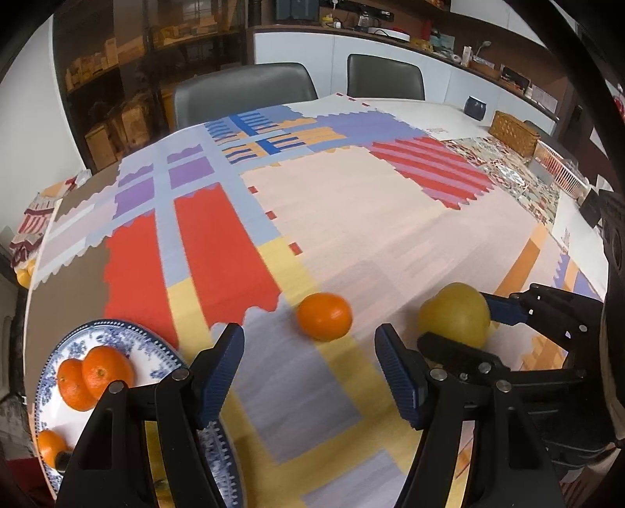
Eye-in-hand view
> Length of the straight line joining the spot at x=463, y=96 and the spot at x=192, y=181 (mm)? Roughly is fine.
2101 mm.
> Is the separation between the spot at x=205, y=393 and the camera under 40 mm?
No.
> What's the camera's distance to the spot at x=166, y=129 (mm)? Roughly is fine.
811 mm.
> I'd like the distance from the camera to the spot at x=192, y=181. Use mm. Roughly is fine.
270 mm.
> Depth to the spot at x=463, y=96, please. Use mm. Roughly is fine.
1256 mm.
> Depth reading at the spot at x=253, y=183 (mm)? Roughly is fine.
263 mm.
> Judging from the image, how far is the spot at x=253, y=183 from the spot at x=166, y=129 (mm)? Roughly is fine.
951 mm.
